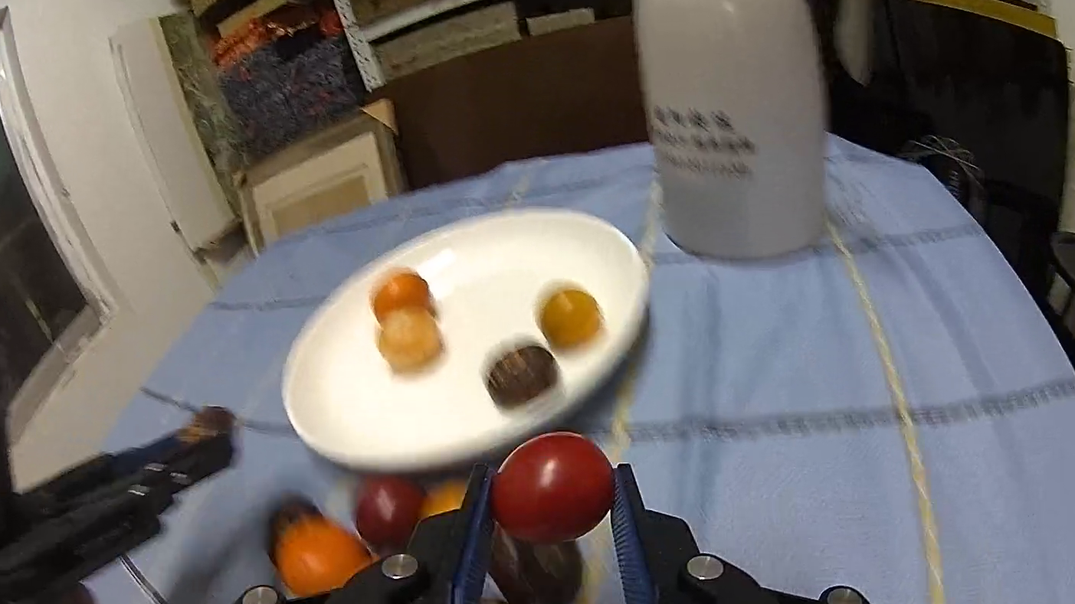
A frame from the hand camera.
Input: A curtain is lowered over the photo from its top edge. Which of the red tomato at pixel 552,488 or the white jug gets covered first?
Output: the white jug
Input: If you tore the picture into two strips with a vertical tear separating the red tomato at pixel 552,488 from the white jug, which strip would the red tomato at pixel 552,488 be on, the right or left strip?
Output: left
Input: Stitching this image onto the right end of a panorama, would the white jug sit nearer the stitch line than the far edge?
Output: no
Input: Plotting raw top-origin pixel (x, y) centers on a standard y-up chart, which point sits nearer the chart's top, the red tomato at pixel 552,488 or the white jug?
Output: the red tomato
